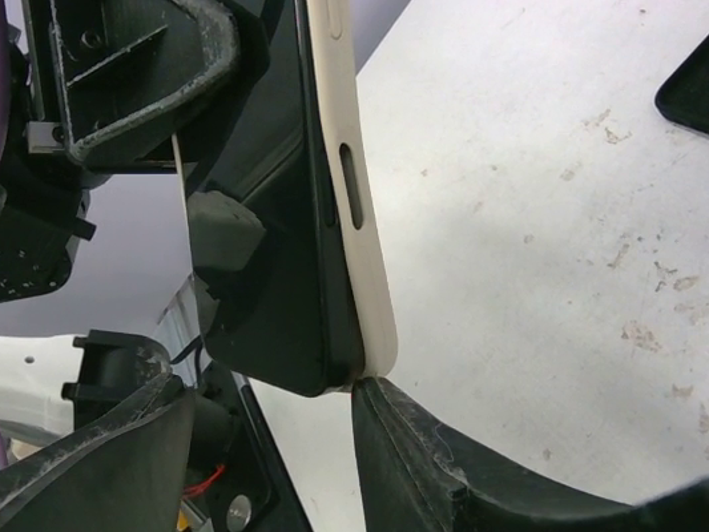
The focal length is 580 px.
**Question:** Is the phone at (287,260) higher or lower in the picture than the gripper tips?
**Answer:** Higher

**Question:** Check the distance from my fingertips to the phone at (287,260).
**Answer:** Roughly 32mm

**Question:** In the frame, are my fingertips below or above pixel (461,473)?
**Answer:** Above

